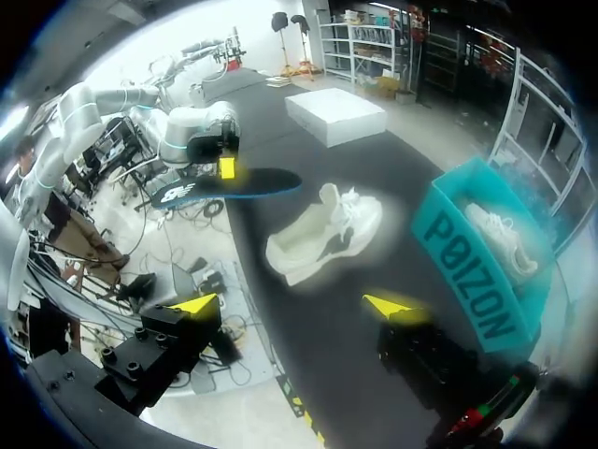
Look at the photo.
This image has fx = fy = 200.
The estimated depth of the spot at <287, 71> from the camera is 369.1 centimetres.
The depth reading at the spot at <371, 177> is 54.9 centimetres.
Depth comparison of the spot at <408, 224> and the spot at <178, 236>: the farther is the spot at <178, 236>.
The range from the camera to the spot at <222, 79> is 211.1 centimetres.
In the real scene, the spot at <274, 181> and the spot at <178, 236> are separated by 156.2 centimetres, point to point.
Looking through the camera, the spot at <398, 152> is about 60.3 centimetres away.
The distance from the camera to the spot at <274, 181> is 33.3 centimetres.
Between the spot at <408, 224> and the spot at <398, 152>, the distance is 31.7 centimetres.
